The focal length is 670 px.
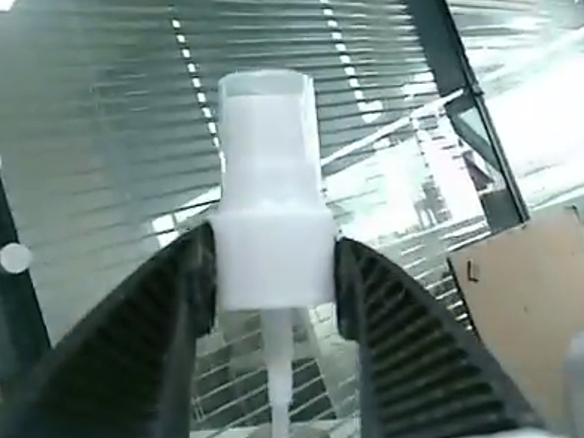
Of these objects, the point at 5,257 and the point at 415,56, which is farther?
the point at 415,56

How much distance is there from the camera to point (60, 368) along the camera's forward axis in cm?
9.8

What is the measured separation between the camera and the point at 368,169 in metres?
1.070

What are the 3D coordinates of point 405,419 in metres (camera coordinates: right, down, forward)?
(0.015, 0.027, 0.091)

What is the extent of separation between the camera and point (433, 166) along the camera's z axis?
1172mm

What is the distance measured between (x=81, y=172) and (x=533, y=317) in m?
0.748

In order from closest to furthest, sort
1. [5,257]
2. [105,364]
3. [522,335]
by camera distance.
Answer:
1. [105,364]
2. [5,257]
3. [522,335]

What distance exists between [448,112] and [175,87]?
0.591 m

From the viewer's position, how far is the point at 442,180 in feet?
3.850

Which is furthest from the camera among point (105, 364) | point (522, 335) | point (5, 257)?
point (522, 335)

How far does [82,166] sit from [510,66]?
3.289ft

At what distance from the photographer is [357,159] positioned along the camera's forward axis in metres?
1.065

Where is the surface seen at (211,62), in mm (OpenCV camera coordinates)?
(-110, -214, 912)

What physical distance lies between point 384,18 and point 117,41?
53.6 centimetres

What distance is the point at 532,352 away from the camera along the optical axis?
3.510 feet

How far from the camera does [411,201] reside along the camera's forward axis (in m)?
1.108

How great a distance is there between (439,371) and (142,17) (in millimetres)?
852

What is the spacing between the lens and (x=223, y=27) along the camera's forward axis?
95.1 cm

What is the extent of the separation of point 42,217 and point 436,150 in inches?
28.11

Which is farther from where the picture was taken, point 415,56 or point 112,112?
point 415,56

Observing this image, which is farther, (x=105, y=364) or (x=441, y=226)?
(x=441, y=226)

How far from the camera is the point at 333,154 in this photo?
1.027 meters

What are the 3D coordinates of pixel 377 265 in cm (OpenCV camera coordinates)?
(1.6, 0.9, 12.6)
